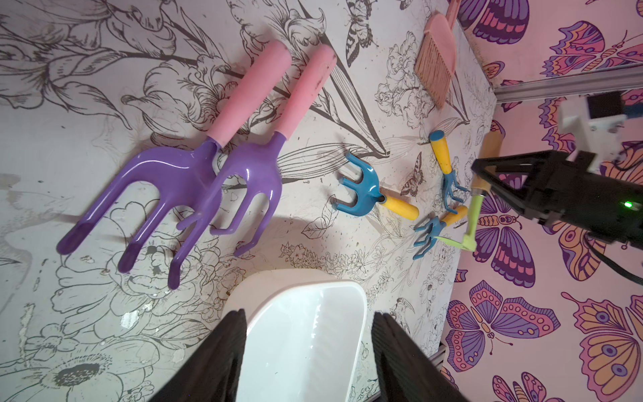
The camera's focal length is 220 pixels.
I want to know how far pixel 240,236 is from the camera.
22.6 cm
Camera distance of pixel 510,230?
60.4 cm
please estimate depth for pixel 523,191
26.5 cm
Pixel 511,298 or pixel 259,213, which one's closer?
pixel 259,213
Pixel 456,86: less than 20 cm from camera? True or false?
false
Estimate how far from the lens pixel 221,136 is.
18.4 cm
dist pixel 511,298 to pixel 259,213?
71.5 cm
